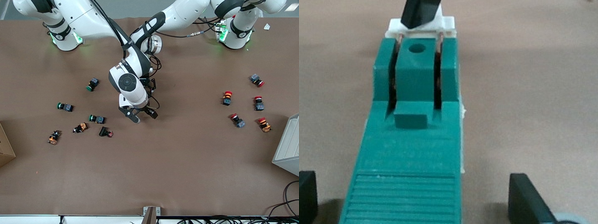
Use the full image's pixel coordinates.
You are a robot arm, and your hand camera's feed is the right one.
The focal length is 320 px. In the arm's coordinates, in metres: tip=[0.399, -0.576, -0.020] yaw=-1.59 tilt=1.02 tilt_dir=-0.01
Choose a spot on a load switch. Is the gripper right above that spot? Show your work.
Load switch: pixel (410, 174)
Where the gripper would land: (413, 191)
Error right in the picture: about 0.002 m
Error up in the picture: about -0.020 m, after correcting for the viewing angle (in raw pixels, the point is above the landing spot)
Picture right, in the arm's axes = (cos(yaw), sin(yaw)) = (cos(-1.59), sin(-1.59)) = (-0.019, -1.000)
Picture up, in the arm's axes = (-sin(yaw), cos(yaw)) = (1.000, -0.019)
Move = error right * picture right + error up * picture up = 0.002 * (-0.019, -1.000) + (-0.020) * (1.000, -0.019) = (-0.020, -0.002) m
New position = tip + move = (0.399, -0.576) + (-0.020, -0.002) = (0.379, -0.578) m
Length of the move = sqrt((-0.020)^2 + (-0.002)^2) = 0.02010 m
Lined up (within 0.02 m)? 0.02010 >= 0.02, so no
